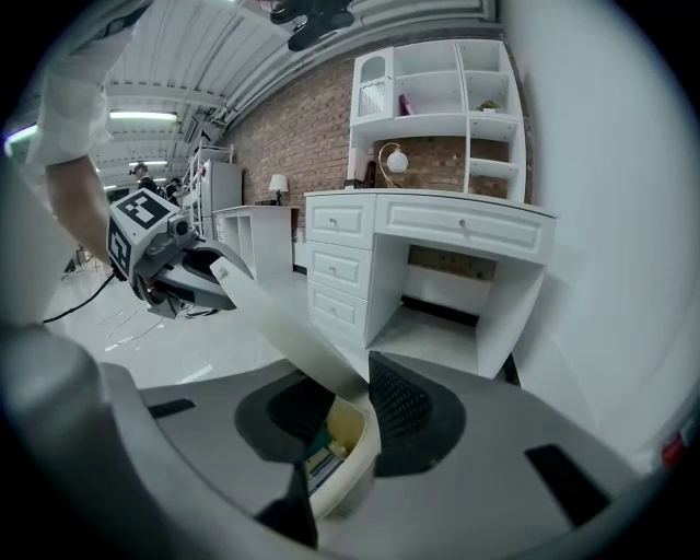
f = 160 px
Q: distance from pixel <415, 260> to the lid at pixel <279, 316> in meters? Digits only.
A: 1.23
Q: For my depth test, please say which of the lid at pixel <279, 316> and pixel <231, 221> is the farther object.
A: pixel <231, 221>
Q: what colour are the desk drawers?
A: White
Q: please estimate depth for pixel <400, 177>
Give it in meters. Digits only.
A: 1.10
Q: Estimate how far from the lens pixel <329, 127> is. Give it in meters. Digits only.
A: 1.27
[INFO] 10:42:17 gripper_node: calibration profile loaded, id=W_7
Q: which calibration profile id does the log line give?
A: W_7
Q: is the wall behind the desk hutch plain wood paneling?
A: No, the wall behind the hutch is brick.
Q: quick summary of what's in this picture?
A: A fisheye gripper view shows grey jaws at a cream container holding small items, with another marker-tagged gripper on the left and a white desk with a hutch against a brick wall.
